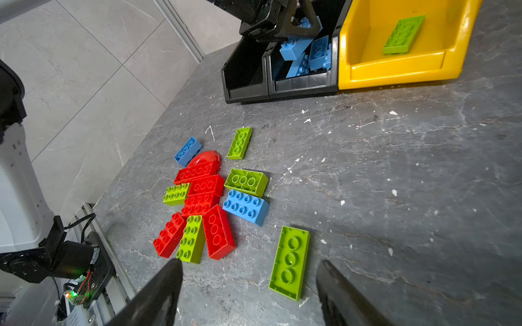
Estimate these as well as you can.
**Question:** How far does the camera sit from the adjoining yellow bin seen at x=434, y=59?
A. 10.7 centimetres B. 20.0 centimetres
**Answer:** B

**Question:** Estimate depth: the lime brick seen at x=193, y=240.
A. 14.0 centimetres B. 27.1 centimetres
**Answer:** B

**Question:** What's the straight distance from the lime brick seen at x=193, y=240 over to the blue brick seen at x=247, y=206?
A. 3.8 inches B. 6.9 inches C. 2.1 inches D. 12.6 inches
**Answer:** A

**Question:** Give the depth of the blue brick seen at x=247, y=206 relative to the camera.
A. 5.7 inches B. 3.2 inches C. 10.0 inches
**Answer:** C

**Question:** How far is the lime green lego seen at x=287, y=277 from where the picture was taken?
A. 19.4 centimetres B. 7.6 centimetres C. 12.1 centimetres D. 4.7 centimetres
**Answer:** A

